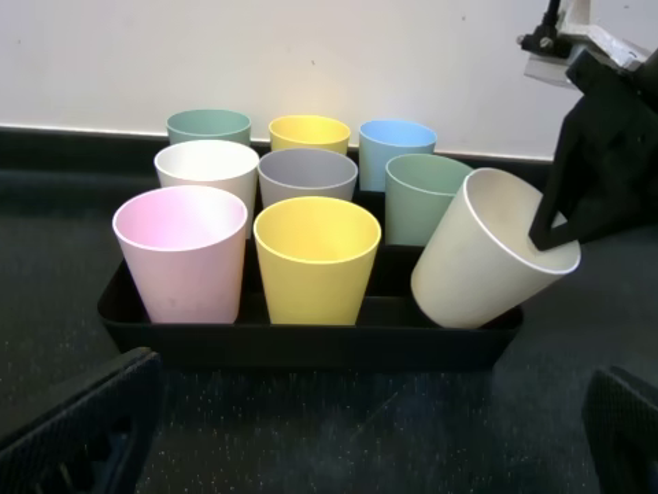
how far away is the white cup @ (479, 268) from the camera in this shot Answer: 23.5cm.
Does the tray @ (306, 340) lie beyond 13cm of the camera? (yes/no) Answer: Yes.
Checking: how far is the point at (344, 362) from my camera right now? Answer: 28.2cm.
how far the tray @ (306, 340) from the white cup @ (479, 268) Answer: 10.9cm.
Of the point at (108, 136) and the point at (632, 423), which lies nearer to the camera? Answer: The point at (632, 423).
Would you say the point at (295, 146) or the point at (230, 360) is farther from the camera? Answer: The point at (295, 146).
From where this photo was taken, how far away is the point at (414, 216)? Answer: 32.9cm.
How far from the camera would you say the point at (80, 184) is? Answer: 47.6cm.
